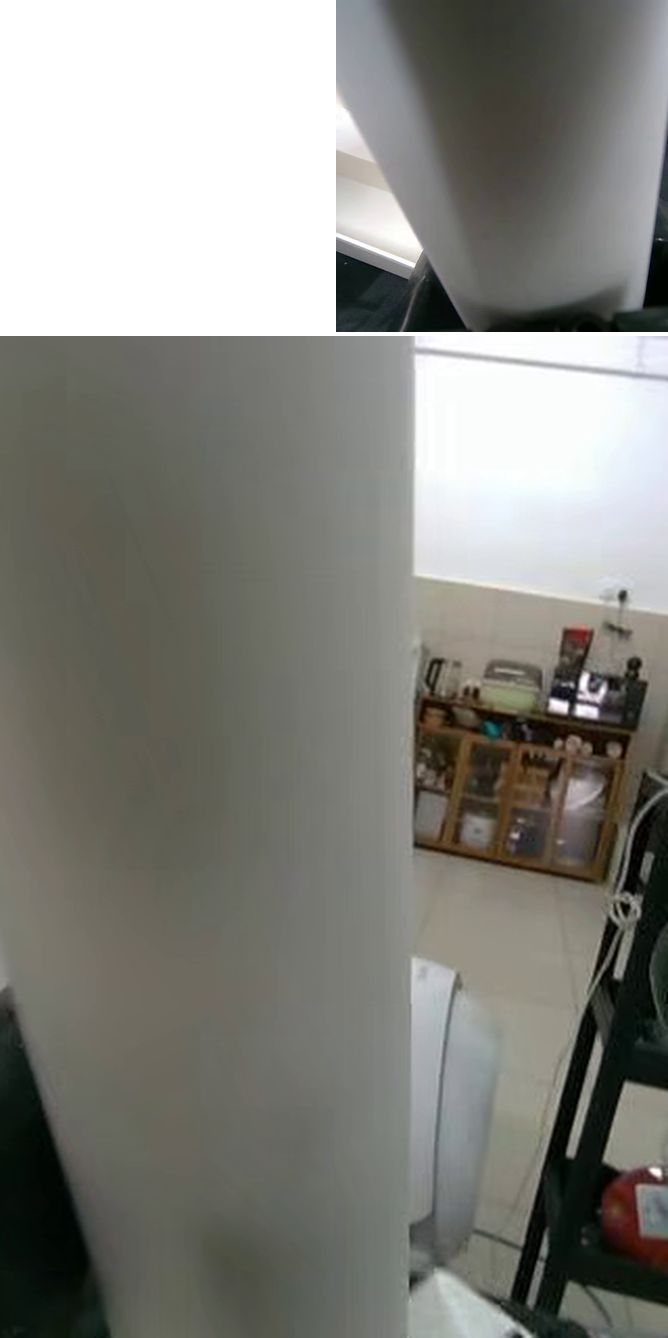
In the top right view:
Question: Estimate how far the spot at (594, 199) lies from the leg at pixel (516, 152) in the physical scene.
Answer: 1.8 centimetres

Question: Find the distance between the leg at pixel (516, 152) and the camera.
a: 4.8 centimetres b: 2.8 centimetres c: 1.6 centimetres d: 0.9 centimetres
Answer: a

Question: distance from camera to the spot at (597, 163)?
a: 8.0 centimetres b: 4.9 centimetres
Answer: b

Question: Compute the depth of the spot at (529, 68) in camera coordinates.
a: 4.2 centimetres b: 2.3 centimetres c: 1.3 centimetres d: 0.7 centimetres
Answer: a

